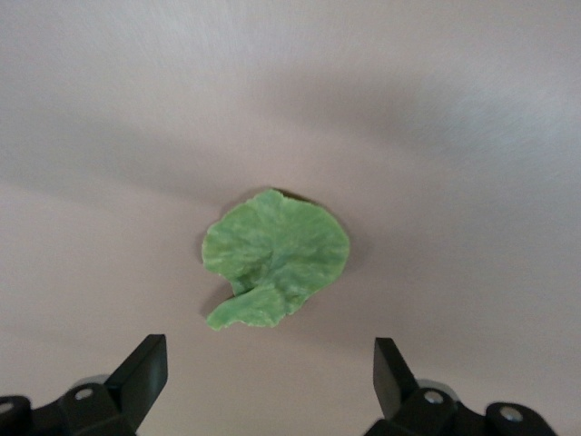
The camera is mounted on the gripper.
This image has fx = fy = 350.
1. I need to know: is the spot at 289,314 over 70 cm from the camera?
No
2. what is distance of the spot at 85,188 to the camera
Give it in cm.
Approximately 27.4 cm
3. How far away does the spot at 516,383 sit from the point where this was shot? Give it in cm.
Approximately 35.1 cm
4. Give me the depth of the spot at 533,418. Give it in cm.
Approximately 9.4 cm
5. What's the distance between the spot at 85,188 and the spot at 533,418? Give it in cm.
Approximately 30.0 cm
